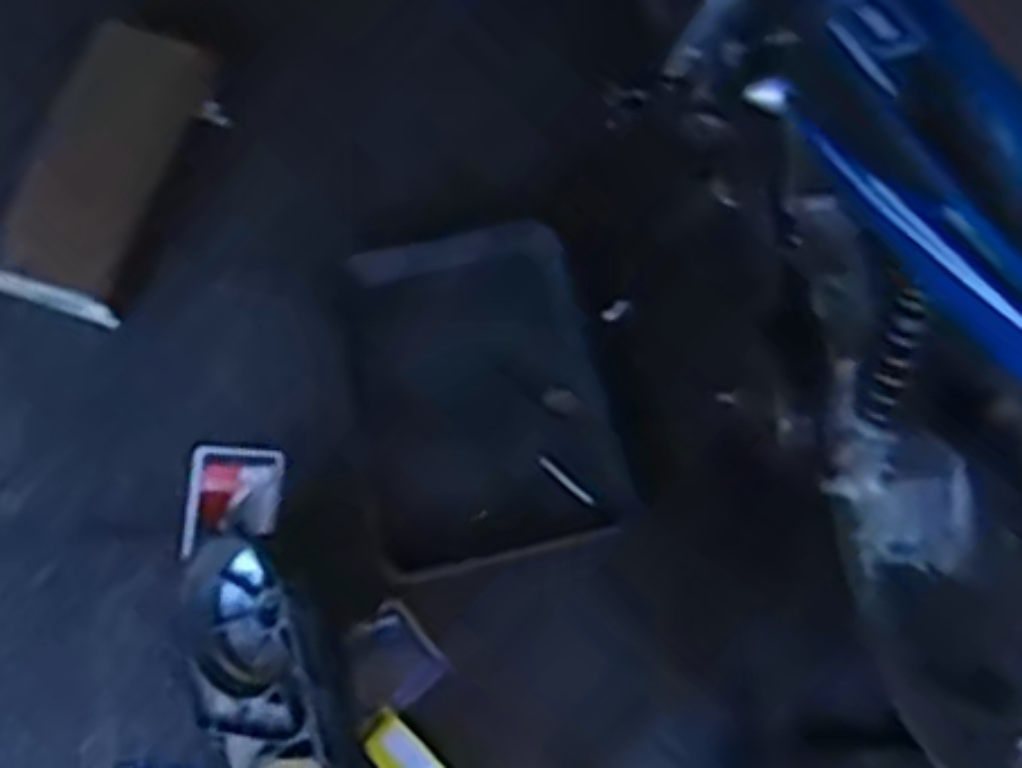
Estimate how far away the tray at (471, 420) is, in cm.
138.5
